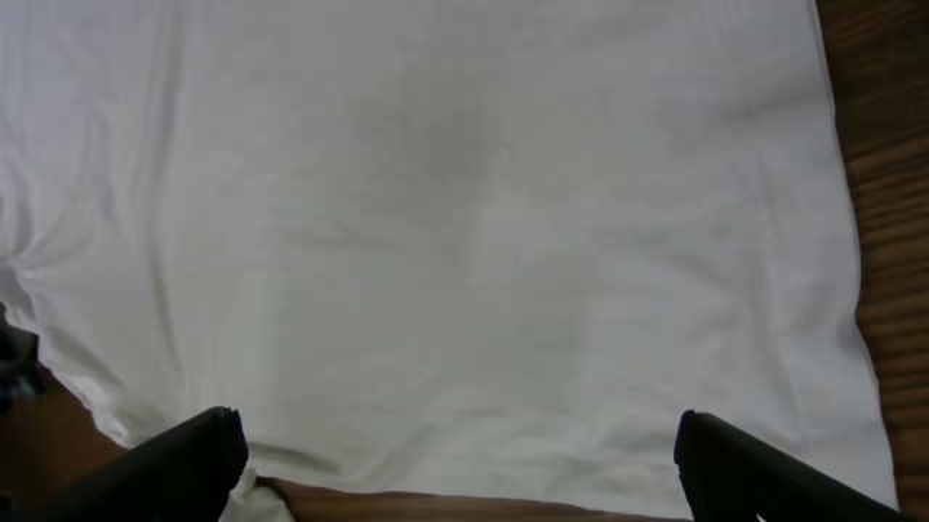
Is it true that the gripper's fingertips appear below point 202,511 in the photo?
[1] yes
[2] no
[2]
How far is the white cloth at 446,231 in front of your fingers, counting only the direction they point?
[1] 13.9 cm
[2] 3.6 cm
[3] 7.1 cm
[1]
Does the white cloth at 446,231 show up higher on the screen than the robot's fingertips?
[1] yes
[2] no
[1]
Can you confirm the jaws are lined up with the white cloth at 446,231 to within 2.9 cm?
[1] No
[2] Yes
[2]
